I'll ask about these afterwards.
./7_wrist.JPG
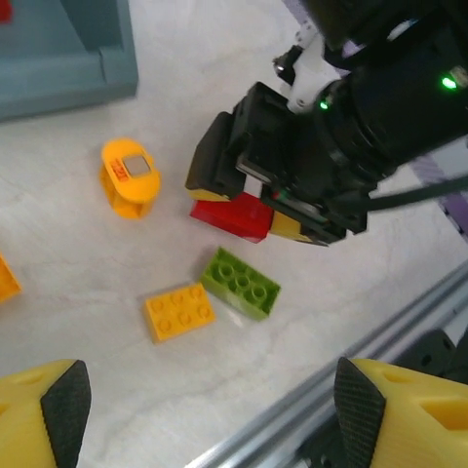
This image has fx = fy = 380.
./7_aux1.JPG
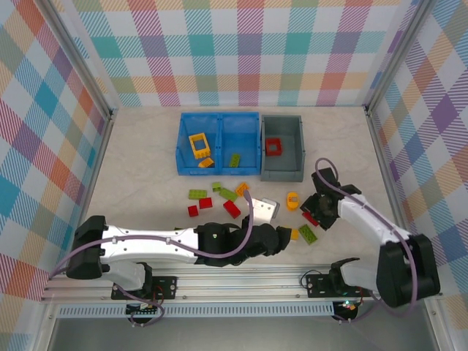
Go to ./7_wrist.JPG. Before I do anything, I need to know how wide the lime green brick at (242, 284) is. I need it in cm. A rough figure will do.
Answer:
4 cm
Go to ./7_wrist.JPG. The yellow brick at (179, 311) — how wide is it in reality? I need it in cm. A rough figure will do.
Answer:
3 cm
